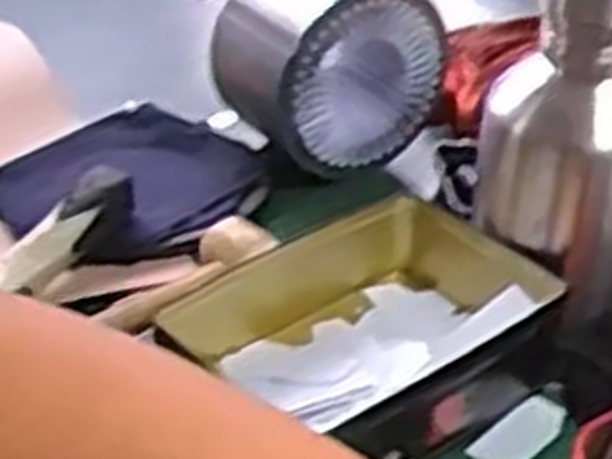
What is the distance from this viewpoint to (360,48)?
100.4cm

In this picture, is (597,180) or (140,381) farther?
(597,180)

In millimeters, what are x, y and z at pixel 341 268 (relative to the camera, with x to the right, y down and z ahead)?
(23, 25, 882)

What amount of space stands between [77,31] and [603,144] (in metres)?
0.74

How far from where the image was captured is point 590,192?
2.668 feet

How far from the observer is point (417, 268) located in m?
0.90

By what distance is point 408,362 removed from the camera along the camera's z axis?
820 millimetres

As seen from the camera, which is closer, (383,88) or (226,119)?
(383,88)

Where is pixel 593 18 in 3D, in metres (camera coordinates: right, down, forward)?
(0.166, -0.122, 0.797)

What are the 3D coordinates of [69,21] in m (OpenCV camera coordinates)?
(-0.246, -0.216, 1.404)

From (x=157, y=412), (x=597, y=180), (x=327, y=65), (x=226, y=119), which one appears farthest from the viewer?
(x=226, y=119)

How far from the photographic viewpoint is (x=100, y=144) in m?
1.09

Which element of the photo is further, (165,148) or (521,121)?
(165,148)

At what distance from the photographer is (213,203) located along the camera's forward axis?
39.49 inches

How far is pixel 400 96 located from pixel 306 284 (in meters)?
0.24

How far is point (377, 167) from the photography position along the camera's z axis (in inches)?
41.97

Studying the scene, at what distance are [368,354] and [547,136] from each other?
0.17 metres

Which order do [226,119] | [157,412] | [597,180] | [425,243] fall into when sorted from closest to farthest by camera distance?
[157,412], [597,180], [425,243], [226,119]

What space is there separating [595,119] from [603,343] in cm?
14.0

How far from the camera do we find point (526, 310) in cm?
80.3

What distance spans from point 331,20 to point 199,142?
15.3 centimetres

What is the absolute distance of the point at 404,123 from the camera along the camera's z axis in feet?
3.50

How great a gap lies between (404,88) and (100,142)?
0.25 m
